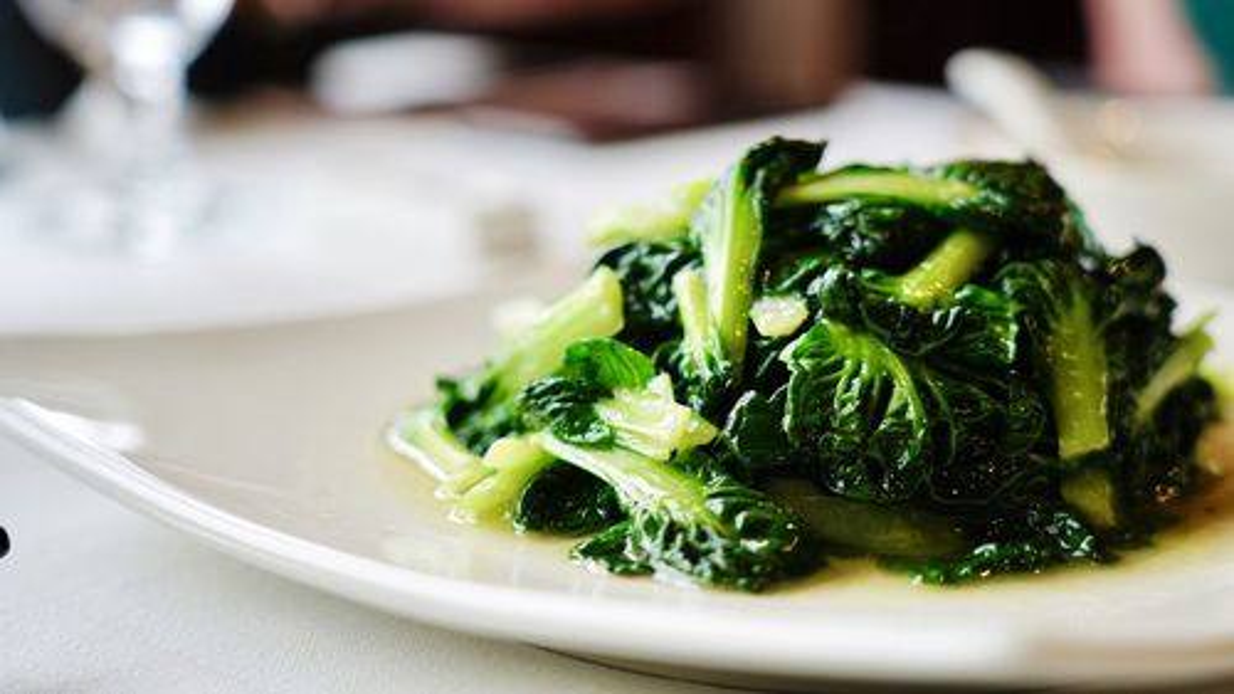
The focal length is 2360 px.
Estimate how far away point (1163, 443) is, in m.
0.484
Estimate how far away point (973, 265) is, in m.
0.476
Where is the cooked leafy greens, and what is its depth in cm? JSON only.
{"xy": [835, 384], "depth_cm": 45.4}
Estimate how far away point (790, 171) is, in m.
0.491
